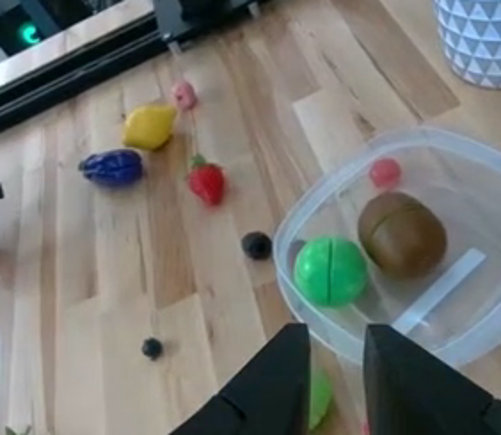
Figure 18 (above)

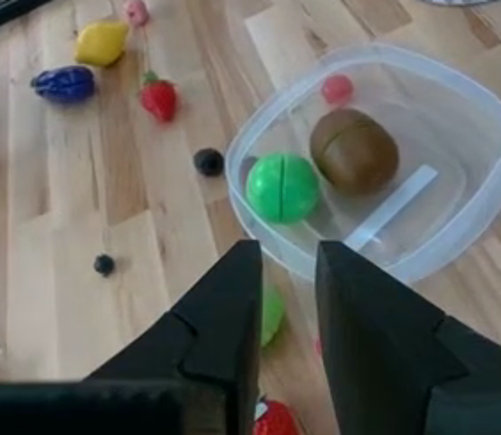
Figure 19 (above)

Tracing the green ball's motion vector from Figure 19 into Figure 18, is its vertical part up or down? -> Down.
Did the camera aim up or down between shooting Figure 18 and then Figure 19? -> Down.
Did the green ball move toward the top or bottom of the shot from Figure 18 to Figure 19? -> Top.
